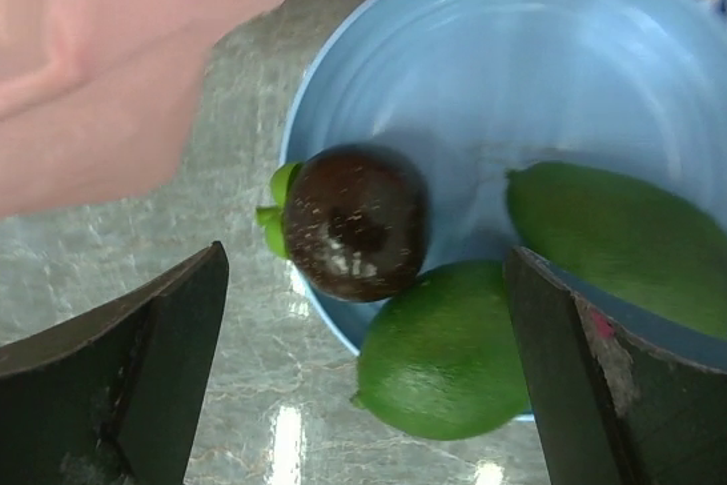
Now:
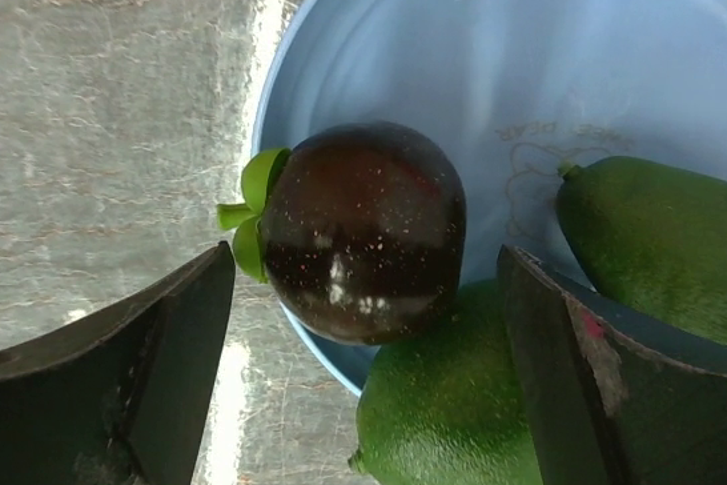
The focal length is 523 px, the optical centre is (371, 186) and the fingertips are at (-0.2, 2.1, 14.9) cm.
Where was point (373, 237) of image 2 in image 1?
[358, 218]
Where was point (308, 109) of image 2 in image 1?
[322, 136]
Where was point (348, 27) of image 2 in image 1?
[350, 74]
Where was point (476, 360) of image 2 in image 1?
[442, 309]
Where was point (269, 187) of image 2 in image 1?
[288, 188]
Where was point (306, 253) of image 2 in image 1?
[313, 231]
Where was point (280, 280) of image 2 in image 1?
[295, 253]
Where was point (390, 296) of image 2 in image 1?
[372, 259]
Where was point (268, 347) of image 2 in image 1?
[298, 333]
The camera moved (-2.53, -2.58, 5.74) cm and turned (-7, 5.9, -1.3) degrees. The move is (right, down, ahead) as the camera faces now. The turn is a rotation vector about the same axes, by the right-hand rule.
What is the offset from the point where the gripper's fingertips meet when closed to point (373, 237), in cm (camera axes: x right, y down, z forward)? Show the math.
Same point in image 1: (358, 218)
Lens distortion: small
Corrected for the turn = (358, 218) rotated by (7, -5.9, 1.3) degrees = (304, 153)
Shift in y = 153 − 237 = -84 px
Pixels from centre = 153 − 186 = -33 px
Depth = (focal length × move down − pixels from centre × move ahead) / shift = (523 × (-2.58) − (-33) × 5.74) / (-84) = (-1349.34 − (-189.42)) / (-84) = -1159.92 / (-84) = 13.8 cm
Right of the camera = (x − centre x) × depth / focal length = (373 − 371) × 13.8 / 523 = 0.1 cm
Down from the camera = (y − centre y) × depth / focal length = (237 − 186) × 13.8 / 523 = 1.3 cm
From the fingertips = (right, down, depth) − fingertips = (0.1, 1.3, 13.8) − (-0.2, 2.1, 14.9) = (0.3, -0.8, -1.1) cm
Between the fingers? maybe
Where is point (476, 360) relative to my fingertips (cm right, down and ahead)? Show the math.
Same point in image 1: (442, 309)
Lens distortion: small
Corrected for the turn = (442, 309) rotated by (7, -5.9, 1.3) degrees = (385, 243)
Shift in y = 243 − 360 = -117 px
Pixels from centre = 243 − 186 = 57 px
Depth = (focal length × move down − pixels from centre × move ahead) / shift = (523 × (-2.58) − 57 × 5.74) / (-117) = (-1349.34 − 327.18) / (-117) = -1676.52 / (-117) = 14.3 cm
Right of the camera = (x − centre x) × depth / focal length = (476 − 371) × 14.3 / 523 = 2.9 cm
Down from the camera = (y − centre y) × depth / focal length = (360 − 186) × 14.3 / 523 = 4.8 cm
From the fingertips = (right, down, depth) − fingertips = (2.9, 4.8, 14.3) − (-0.2, 2.1, 14.9) = (3.1, 2.7, -0.6) cm
Between the fingers? maybe
